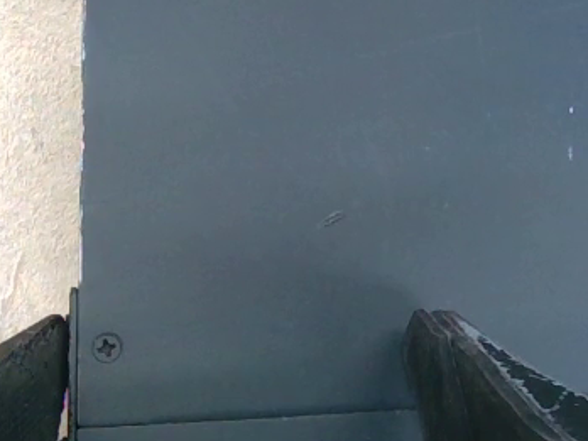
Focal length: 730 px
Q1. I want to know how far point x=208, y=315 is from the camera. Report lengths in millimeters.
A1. Roughly 145 mm

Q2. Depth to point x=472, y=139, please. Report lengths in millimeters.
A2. Roughly 164 mm

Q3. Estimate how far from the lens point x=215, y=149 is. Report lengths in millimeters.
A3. Roughly 150 mm

